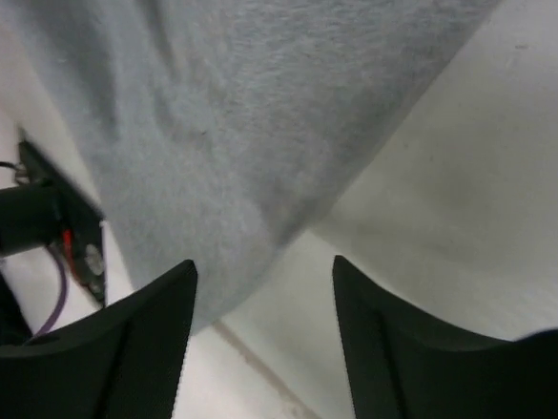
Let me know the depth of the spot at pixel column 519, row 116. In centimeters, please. Its depth is about 11.1 cm.
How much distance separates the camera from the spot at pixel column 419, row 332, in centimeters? The camera is 7.5 cm from the spot at pixel column 419, row 332.
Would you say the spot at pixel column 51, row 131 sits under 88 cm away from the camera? yep
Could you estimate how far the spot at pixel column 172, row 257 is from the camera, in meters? I'd say 0.262 m.
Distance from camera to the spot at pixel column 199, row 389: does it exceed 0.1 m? yep
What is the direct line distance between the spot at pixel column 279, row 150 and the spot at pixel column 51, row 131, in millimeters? Estimated: 297 mm.
